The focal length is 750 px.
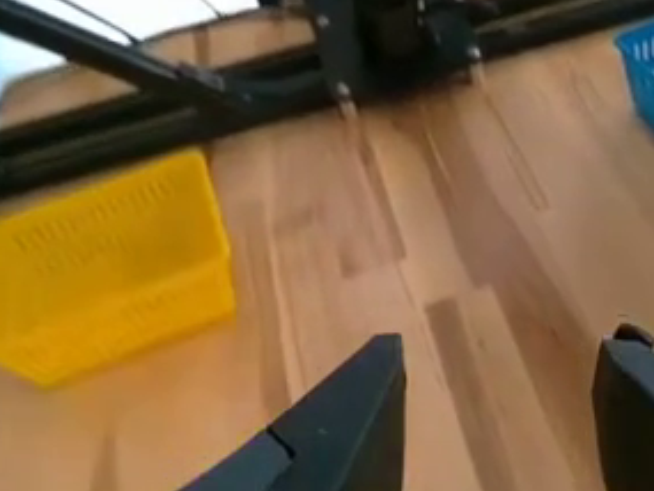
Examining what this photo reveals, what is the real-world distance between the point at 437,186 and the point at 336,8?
21.5cm

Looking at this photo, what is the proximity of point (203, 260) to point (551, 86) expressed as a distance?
0.969 feet

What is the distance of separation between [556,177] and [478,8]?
19.9 cm

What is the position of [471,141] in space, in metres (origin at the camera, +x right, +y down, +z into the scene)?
(0.109, -0.078, 0.544)

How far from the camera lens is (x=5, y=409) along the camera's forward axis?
48.1 cm

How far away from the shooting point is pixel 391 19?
56.2 cm

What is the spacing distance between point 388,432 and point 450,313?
0.368 meters

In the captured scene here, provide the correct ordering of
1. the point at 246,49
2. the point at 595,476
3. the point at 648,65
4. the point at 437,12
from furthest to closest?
the point at 246,49, the point at 437,12, the point at 648,65, the point at 595,476

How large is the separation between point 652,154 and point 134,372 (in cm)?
37.0

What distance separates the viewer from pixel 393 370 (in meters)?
0.091

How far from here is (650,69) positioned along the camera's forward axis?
18.56 inches

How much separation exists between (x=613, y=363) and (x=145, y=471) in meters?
0.374

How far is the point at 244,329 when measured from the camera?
0.477 metres

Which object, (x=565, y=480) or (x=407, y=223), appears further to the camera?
(x=407, y=223)

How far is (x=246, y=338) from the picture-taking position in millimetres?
471

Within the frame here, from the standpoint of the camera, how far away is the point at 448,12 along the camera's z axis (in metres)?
0.596

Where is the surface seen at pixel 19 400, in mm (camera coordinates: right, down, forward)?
(-184, 94, 483)

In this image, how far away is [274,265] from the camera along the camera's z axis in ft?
1.666

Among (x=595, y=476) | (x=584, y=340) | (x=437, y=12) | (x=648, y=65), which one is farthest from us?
(x=437, y=12)

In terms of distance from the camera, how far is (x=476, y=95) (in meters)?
0.578

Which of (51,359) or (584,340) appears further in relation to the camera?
(51,359)

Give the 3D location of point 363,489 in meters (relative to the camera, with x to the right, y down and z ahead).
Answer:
(0.004, 0.023, 0.071)

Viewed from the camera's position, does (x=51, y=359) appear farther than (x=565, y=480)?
Yes
